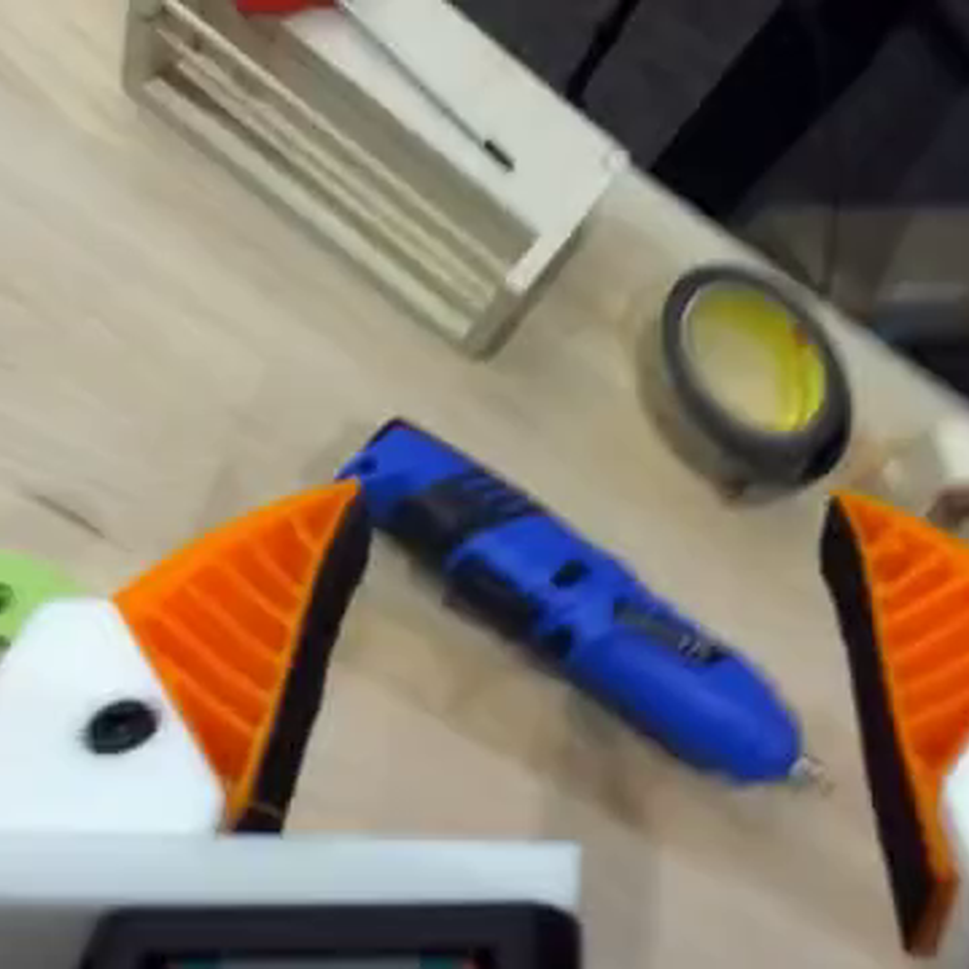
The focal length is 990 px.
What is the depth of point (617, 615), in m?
0.360
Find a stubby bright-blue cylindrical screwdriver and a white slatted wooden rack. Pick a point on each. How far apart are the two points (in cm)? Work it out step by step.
Stubby bright-blue cylindrical screwdriver: pixel (577, 609), depth ≈ 35.5 cm
White slatted wooden rack: pixel (362, 135), depth ≈ 40.2 cm
Gap in the image plane ≈ 20.6 cm
Depth gap = 40.2 - 35.5 = 4.7 cm
Total distance = √(gap in the image plane² + depth gap²) = √(20.6² + 4.7²) = 21.1 cm
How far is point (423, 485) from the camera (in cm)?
35.3
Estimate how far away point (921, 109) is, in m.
2.400
